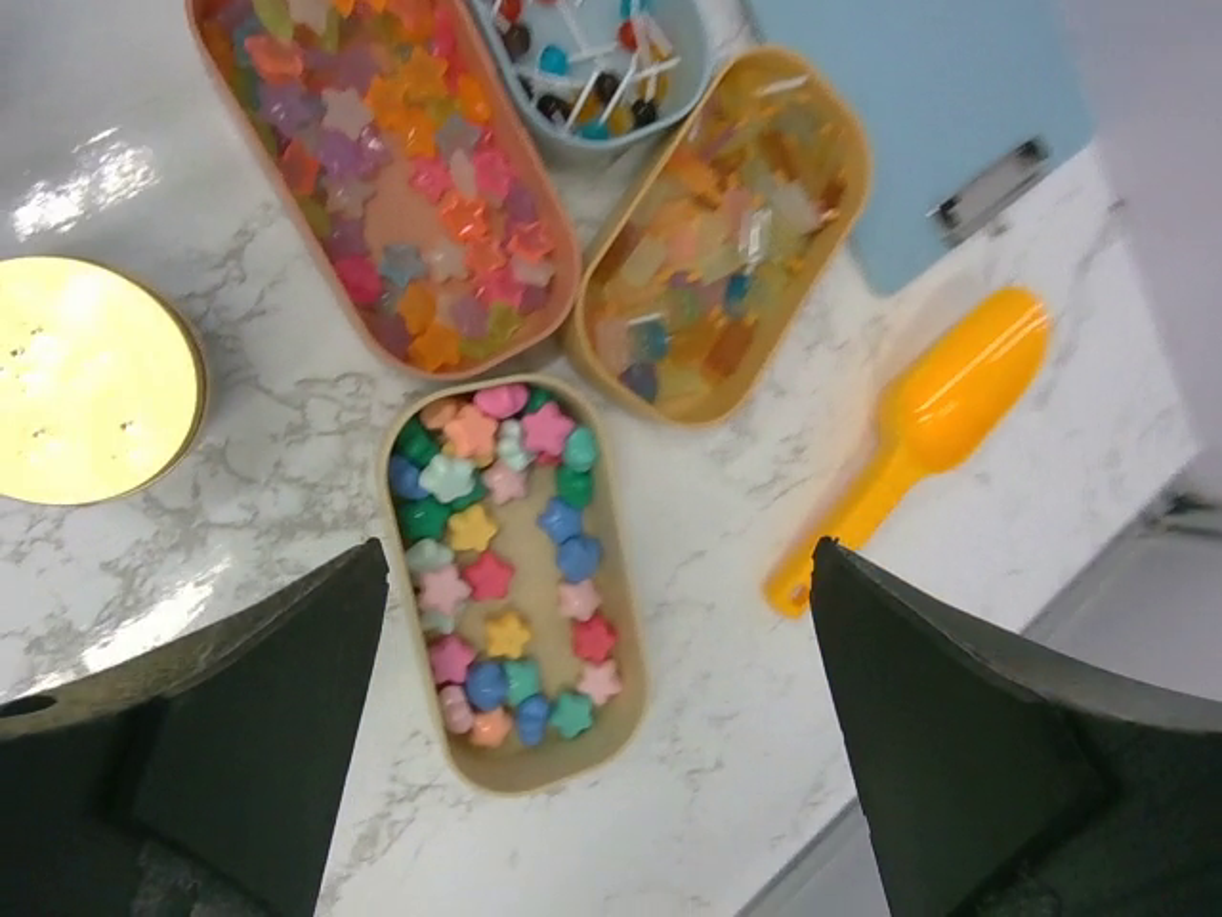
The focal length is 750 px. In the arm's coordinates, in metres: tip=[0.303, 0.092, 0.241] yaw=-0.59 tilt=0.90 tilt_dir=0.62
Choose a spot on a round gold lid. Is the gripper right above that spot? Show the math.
Round gold lid: at (100, 363)
Spot straight below the gripper: (423, 491)
Error right in the picture ≈ -0.113 m
Error up in the picture ≈ 0.051 m
Picture right, in the arm's axes = (cos(yaw), sin(yaw)) = (cos(-0.59), sin(-0.59)) = (0.831, -0.556)
Picture up, in the arm's axes = (-sin(yaw), cos(yaw)) = (0.556, 0.831)
Move = error right × picture right + error up × picture up = -0.113 × (0.831, -0.556) + 0.051 × (0.556, 0.831) = (-0.066, 0.105) m
New position = tip + move = (0.303, 0.092) + (-0.066, 0.105) = (0.237, 0.197) m
Length of the move = √((-0.066)² + 0.105²) = 0.124 m
Lined up (within 0.02 m)? 0.124 ≥ 0.02, so no
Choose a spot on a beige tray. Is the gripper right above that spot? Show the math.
Beige tray: at (766, 65)
Spot straight below the gripper: (423, 491)
Error right in the picture ≈ 0.162 m
Error up in the picture ≈ 0.202 m
Picture right, in the arm's axes = (cos(yaw), sin(yaw)) = (cos(-0.59), sin(-0.59)) = (0.831, -0.556)
Picture up, in the arm's axes = (-sin(yaw), cos(yaw)) = (0.556, 0.831)
Move = error right × picture right + error up × picture up = 0.162 × (0.831, -0.556) + 0.202 × (0.556, 0.831) = (0.247, 0.078) m
New position = tip + move = (0.303, 0.092) + (0.247, 0.078) = (0.550, 0.170) m
Length of the move = √(0.247² + 0.078²) = 0.259 m
Lined up (within 0.02 m)? 0.259 ≥ 0.02, so no
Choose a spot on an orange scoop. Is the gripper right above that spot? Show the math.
Orange scoop: at (940, 409)
Spot straight below the gripper: (423, 491)
Error right in the picture ≈ 0.277 m
Error up in the picture ≈ 0.036 m
Picture right, in the arm's axes = (cos(yaw), sin(yaw)) = (cos(-0.59), sin(-0.59)) = (0.831, -0.556)
Picture up, in the arm's axes = (-sin(yaw), cos(yaw)) = (0.556, 0.831)
Move = error right × picture right + error up × picture up = 0.277 × (0.831, -0.556) + 0.036 × (0.556, 0.831) = (0.250, -0.124) m
New position = tip + move = (0.303, 0.092) + (0.250, -0.124) = (0.553, -0.032) m
Length of the move = √(0.250² + (-0.124)²) = 0.279 m
Lined up (within 0.02 m)? 0.279 ≥ 0.02, so no
